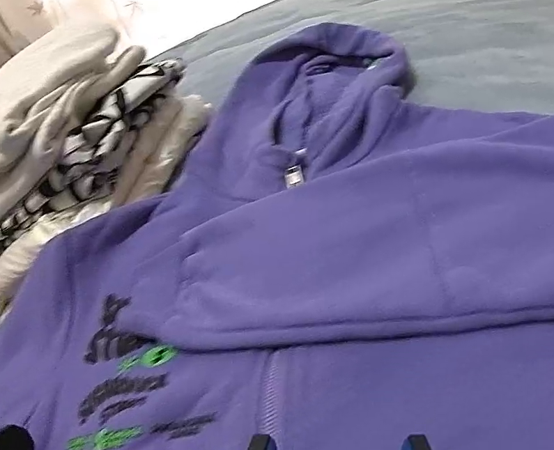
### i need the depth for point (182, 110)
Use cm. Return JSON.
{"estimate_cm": 54.1}

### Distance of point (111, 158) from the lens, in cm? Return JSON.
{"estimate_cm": 42.0}

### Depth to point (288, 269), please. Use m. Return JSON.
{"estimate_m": 0.288}

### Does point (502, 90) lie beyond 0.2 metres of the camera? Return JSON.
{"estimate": true}

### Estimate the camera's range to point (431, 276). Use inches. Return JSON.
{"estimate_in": 9.2}

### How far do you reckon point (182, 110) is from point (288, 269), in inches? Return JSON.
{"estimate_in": 13.4}

